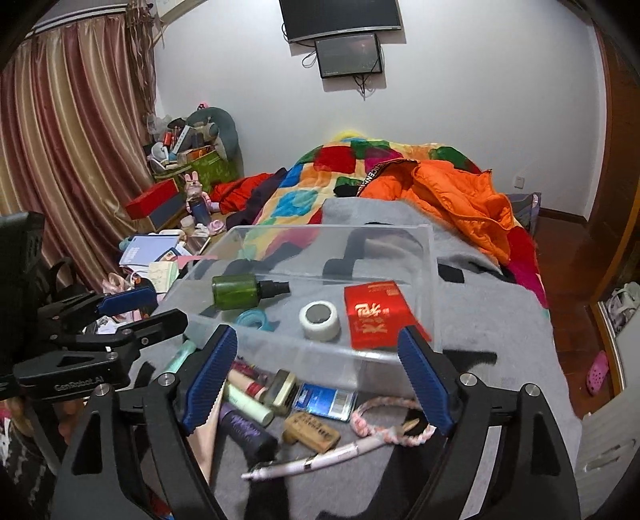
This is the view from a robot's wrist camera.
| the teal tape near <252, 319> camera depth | 266 millimeters |
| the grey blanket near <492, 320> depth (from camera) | 212 millimeters |
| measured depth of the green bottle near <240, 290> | 275 millimeters |
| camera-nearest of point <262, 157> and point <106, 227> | point <106, 227> |
